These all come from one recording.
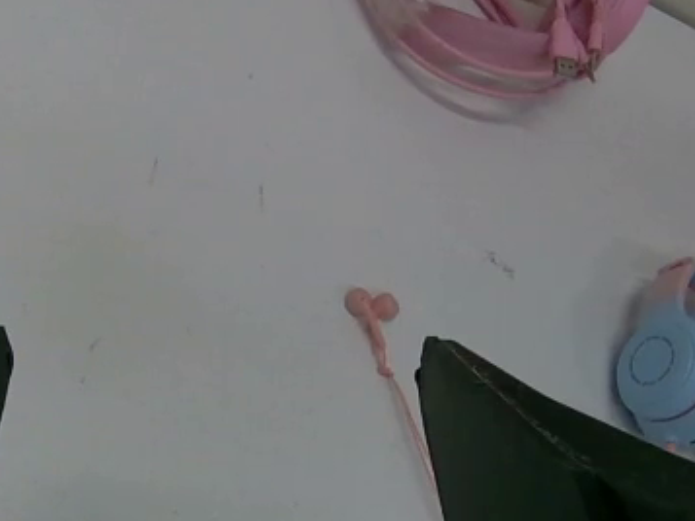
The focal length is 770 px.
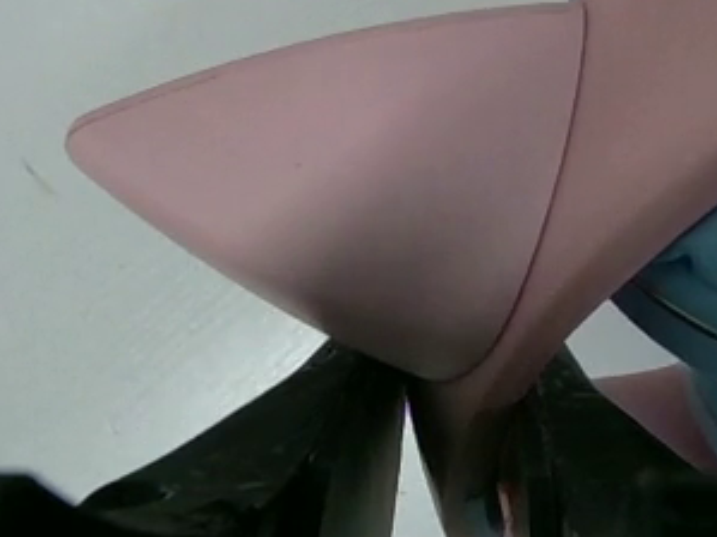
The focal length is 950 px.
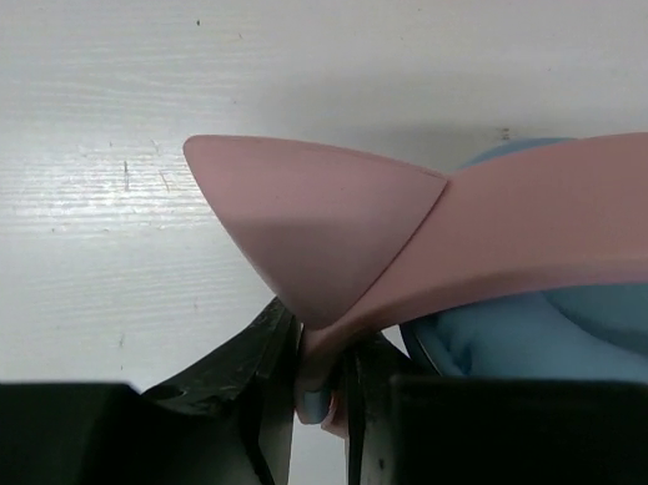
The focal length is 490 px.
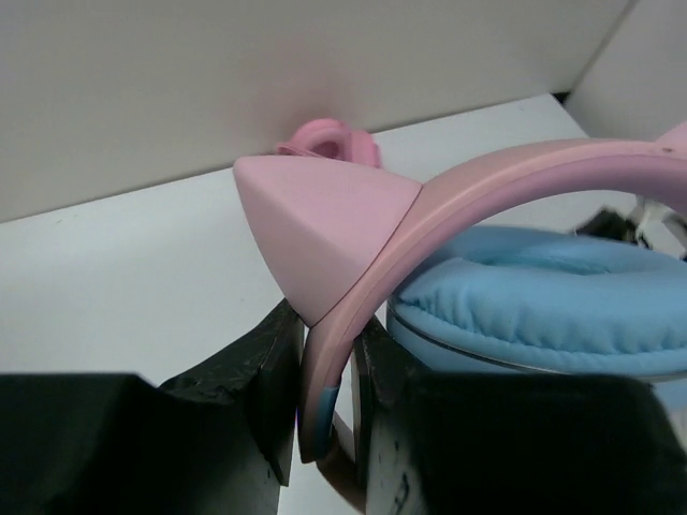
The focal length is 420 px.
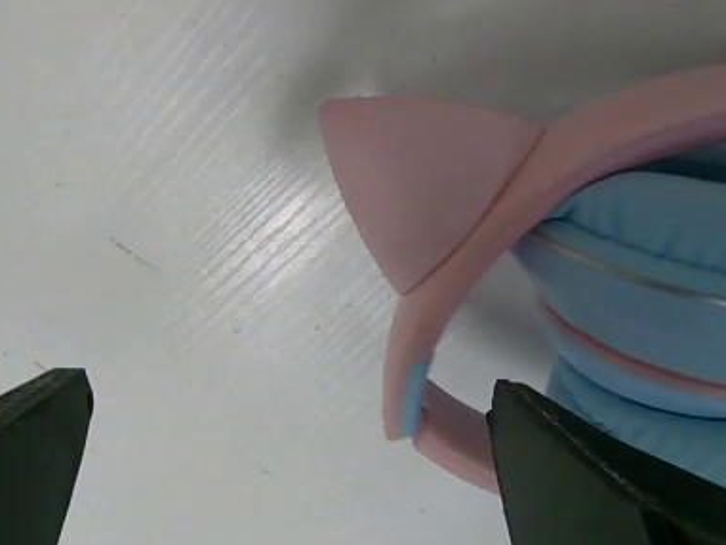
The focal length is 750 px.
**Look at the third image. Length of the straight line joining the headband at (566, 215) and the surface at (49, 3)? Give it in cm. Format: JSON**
{"value_cm": 30.3}

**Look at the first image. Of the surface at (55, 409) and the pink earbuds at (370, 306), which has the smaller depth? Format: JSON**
{"value": "surface at (55, 409)"}

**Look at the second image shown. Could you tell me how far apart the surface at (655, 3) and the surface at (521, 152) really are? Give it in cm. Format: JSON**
{"value_cm": 2.1}

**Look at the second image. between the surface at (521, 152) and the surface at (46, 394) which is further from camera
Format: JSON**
{"value": "surface at (46, 394)"}

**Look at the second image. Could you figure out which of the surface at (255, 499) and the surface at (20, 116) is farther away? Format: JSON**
{"value": "surface at (20, 116)"}

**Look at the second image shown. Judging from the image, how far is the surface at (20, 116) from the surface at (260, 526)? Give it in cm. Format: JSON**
{"value_cm": 31.2}

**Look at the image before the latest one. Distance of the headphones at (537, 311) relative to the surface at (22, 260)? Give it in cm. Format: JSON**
{"value_cm": 70.1}

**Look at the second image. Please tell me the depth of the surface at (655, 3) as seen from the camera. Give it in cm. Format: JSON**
{"value_cm": 9.6}

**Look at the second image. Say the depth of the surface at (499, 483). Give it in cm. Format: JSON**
{"value_cm": 12.6}

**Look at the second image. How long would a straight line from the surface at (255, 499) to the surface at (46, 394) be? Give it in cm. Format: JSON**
{"value_cm": 29.8}

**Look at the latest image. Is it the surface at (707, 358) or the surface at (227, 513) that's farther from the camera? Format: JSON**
{"value": "surface at (227, 513)"}

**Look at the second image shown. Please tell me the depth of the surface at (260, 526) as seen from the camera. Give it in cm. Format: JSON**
{"value_cm": 6.7}

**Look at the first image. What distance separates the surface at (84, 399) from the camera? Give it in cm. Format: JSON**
{"value_cm": 34.2}

